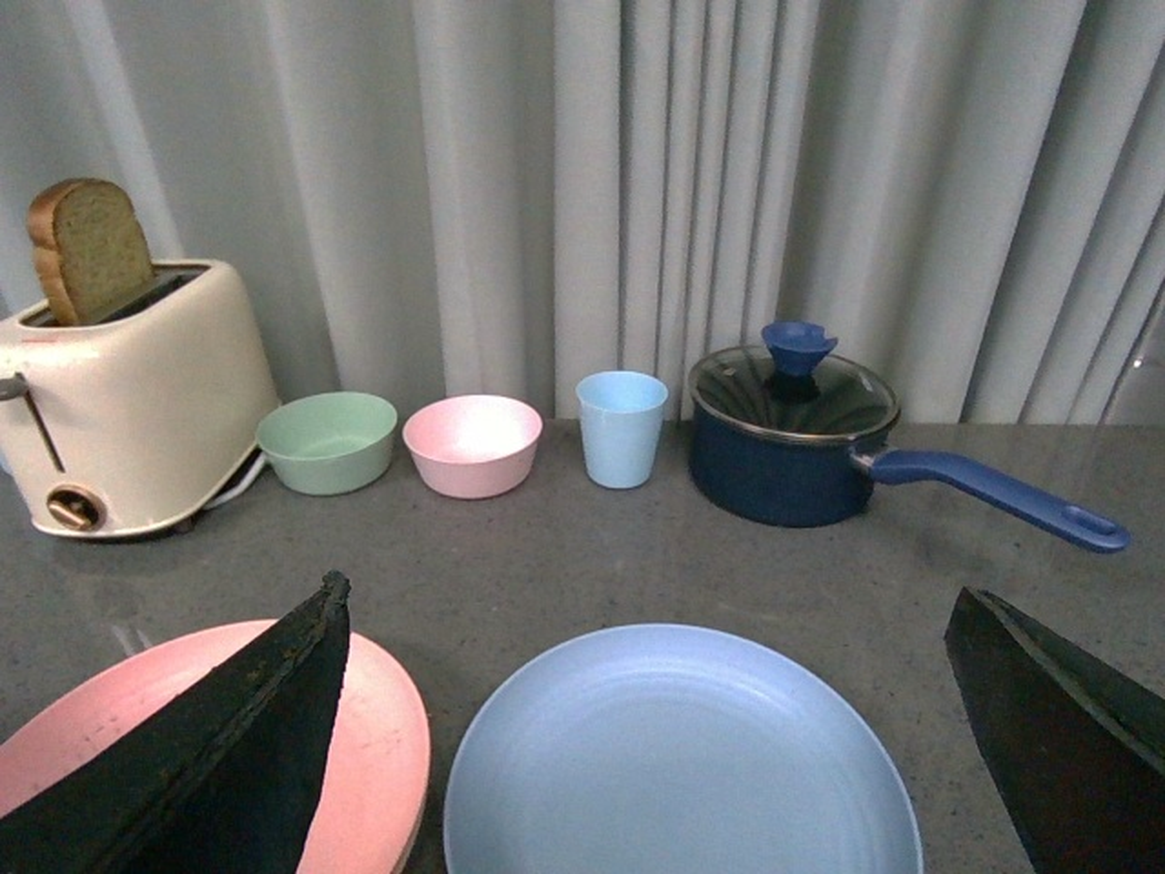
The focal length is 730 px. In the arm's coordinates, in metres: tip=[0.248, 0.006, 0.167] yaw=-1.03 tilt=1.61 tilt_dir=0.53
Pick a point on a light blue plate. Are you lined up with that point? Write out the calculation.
Light blue plate: at (683, 767)
Where the gripper would land if lowered vertically: below the picture
Gap right in the picture ~ 0.039 m
Gap up in the picture ~ 0.181 m
Picture right, in the arm's axes = (cos(yaw), sin(yaw)) = (cos(-1.03), sin(-1.03)) = (0.515, -0.857)
Picture up, in the arm's axes = (-sin(yaw), cos(yaw)) = (0.857, 0.515)
Move = gap right * picture right + gap up * picture up = 0.039 * (0.515, -0.857) + 0.181 * (0.857, 0.515) = (0.175, 0.060) m
Target = tip + move = (0.248, 0.006) + (0.175, 0.060) = (0.423, 0.066) m
Distance to move = sqrt(0.175**2 + 0.060**2) = 0.185 m
Lined up (within 0.02 m)? 0.185 >= 0.02, so no
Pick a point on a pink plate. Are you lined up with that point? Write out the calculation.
Pink plate: at (379, 731)
Where the gripper would land if lowered vertically: below the picture
Gap right in the picture ~ -0.122 m
Gap up in the picture ~ 0.191 m
Picture right, in the arm's axes = (cos(yaw), sin(yaw)) = (cos(-1.03), sin(-1.03)) = (0.515, -0.857)
Picture up, in the arm's axes = (-sin(yaw), cos(yaw)) = (0.857, 0.515)
Move = gap right * picture right + gap up * picture up = -0.122 * (0.515, -0.857) + 0.191 * (0.857, 0.515) = (0.101, 0.203) m
Target = tip + move = (0.248, 0.006) + (0.101, 0.203) = (0.349, 0.209) m
Distance to move = sqrt(0.101**2 + 0.203**2) = 0.227 m
Lined up (within 0.02 m)? 0.227 >= 0.02, so no
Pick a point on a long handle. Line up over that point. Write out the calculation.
Long handle: at (992, 497)
Where the gripper would land if lowered vertically: below the picture
Gap right in the picture ~ 0.246 m
Gap up in the picture ~ 0.308 m
Picture right, in the arm's axes = (cos(yaw), sin(yaw)) = (cos(-1.03), sin(-1.03)) = (0.515, -0.857)
Picture up, in the arm's axes = (-sin(yaw), cos(yaw)) = (0.857, 0.515)
Move = gap right * picture right + gap up * picture up = 0.246 * (0.515, -0.857) + 0.308 * (0.857, 0.515) = (0.391, -0.052) m
Target = tip + move = (0.248, 0.006) + (0.391, -0.052) = (0.639, -0.046) m
Distance to move = sqrt(0.391**2 + (-0.052)**2) = 0.394 m
Lined up before the move (within 0.02 m)? 0.394 >= 0.02, so no
